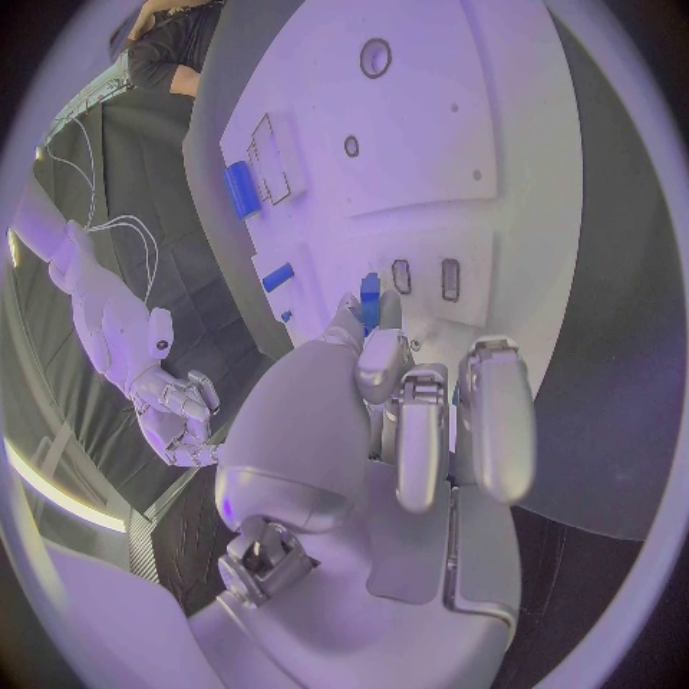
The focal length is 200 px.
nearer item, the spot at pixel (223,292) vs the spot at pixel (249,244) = spot at pixel (249,244)
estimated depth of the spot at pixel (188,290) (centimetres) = 80.3
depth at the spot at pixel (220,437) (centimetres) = 105.9
